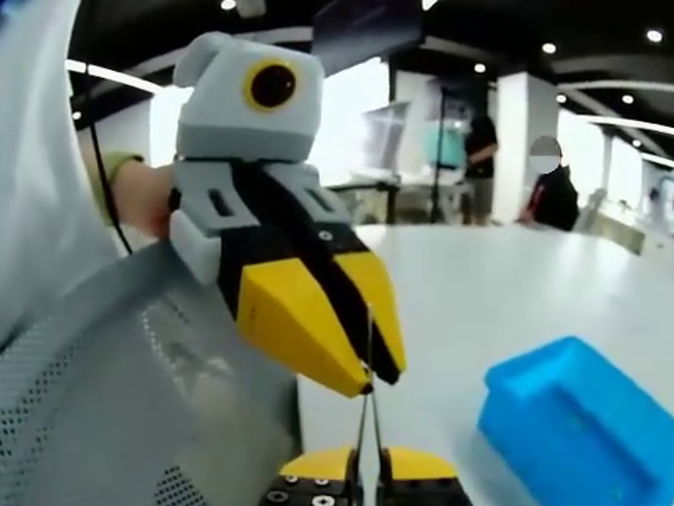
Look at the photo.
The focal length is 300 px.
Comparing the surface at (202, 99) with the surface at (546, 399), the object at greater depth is the surface at (546, 399).
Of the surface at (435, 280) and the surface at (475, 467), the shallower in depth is the surface at (475, 467).
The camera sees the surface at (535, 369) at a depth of 18.3 centimeters.
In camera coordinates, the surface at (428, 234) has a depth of 70.4 centimeters.
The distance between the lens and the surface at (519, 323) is 31.6 centimeters.
